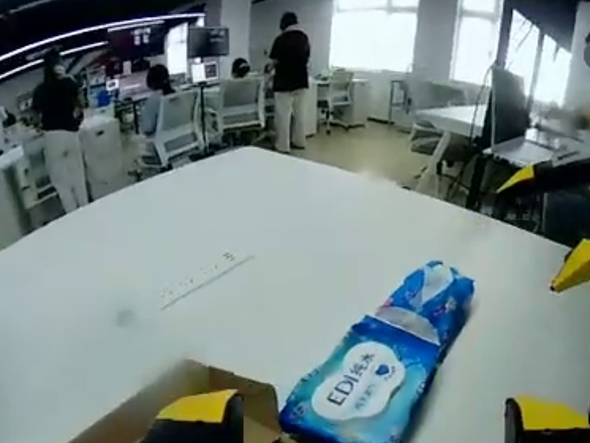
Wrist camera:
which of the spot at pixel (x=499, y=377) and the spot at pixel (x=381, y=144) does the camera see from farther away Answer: The spot at pixel (x=381, y=144)
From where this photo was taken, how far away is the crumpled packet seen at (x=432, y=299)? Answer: 0.37 meters
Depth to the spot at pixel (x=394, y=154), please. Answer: 3.44 meters
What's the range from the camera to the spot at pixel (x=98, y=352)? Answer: 0.39 meters
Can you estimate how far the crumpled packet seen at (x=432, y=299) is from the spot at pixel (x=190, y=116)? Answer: 2.61 meters
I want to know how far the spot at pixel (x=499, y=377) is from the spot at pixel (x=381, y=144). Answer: 3.73 meters
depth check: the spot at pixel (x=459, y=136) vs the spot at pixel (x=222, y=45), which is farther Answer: The spot at pixel (x=222, y=45)
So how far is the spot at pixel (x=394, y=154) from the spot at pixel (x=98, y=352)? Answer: 3.46 meters
